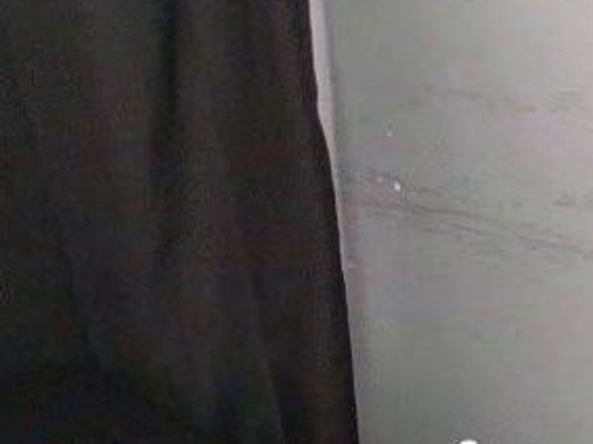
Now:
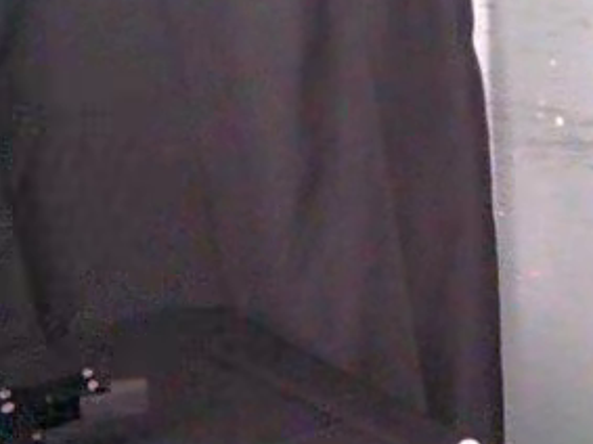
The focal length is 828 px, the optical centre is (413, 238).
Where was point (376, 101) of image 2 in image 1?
[227, 168]
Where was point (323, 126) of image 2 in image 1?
[177, 192]
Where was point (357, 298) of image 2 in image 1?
[215, 349]
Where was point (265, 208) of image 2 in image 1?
[122, 270]
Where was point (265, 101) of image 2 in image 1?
[119, 171]
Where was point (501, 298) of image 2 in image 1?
[352, 343]
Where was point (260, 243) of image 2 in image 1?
[119, 304]
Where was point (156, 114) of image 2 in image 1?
[10, 188]
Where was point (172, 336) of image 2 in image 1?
[33, 400]
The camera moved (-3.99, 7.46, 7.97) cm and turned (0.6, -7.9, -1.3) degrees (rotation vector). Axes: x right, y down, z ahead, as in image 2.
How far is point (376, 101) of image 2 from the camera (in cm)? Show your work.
Same point in image 1: (227, 168)
Lens distortion: small
Corrected for the turn = (227, 168) rotated by (-0.6, 7.9, 1.3) degrees = (346, 175)
Shift in y = 175 - 101 = 74 px
Pixels from centre = 175 - 238 = -63 px
Depth = (focal length * move down - pixels from centre * move ahead) / shift = (828 * 7.46 - (-63) * 7.97) / 74 = (6176.88 - (-502.11)) / 74 = 6678.99 / 74 = 90.3 cm
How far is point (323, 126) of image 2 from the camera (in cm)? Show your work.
Same point in image 1: (177, 192)
Lens distortion: small
Corrected for the turn = (177, 192) rotated by (-0.6, 7.9, 1.3) degrees = (298, 198)
Shift in y = 198 - 126 = 72 px
Pixels from centre = 198 - 238 = -40 px
Depth = (focal length * move down - pixels from centre * move ahead) / shift = (828 * 7.46 - (-40) * 7.97) / 72 = (6176.88 - (-318.8)) / 72 = 6495.68 / 72 = 90.2 cm
